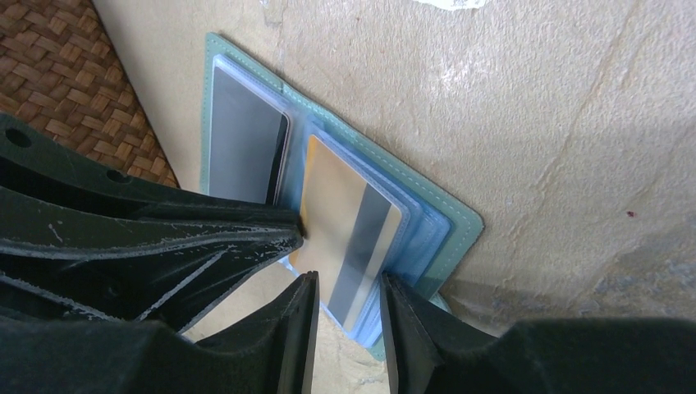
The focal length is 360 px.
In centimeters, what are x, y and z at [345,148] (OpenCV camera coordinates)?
(-0.4, -2.1, 14.1)

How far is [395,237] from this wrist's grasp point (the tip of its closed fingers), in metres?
0.030

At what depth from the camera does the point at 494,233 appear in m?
0.122

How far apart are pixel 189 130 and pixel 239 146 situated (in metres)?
0.073

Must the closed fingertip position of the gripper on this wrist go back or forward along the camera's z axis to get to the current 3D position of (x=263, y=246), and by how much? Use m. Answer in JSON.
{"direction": "forward", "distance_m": 0.020}

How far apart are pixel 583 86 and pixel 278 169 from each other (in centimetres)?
12.4

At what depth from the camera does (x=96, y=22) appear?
0.253 metres

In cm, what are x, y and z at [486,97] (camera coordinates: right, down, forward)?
(4.0, -3.2, 10.8)

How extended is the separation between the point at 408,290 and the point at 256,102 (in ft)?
0.353

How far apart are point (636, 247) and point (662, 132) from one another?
0.104 feet

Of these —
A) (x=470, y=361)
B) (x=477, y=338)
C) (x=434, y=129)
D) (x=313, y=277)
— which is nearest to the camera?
(x=470, y=361)

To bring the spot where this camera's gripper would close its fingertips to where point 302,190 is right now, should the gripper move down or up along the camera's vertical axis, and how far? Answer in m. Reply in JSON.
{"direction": "up", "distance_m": 0.041}

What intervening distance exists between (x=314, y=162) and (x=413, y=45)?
0.200 ft

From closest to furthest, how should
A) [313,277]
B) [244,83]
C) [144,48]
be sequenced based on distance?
[313,277], [244,83], [144,48]

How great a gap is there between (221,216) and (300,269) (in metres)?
0.057

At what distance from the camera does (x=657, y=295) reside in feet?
0.321

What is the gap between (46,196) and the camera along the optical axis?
0.121 m

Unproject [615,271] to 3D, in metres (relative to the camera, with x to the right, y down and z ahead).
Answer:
(0.076, 0.020, 0.102)

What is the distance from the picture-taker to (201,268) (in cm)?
15.8

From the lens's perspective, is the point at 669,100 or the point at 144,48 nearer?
the point at 669,100

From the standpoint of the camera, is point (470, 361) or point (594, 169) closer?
point (470, 361)

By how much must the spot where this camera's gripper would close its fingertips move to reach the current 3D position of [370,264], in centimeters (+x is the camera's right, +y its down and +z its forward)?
(0.9, -0.9, 0.5)

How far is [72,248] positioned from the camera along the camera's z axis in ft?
0.366

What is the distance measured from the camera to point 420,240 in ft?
0.440

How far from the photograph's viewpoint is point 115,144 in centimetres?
24.6

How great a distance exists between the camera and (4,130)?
11.8 centimetres
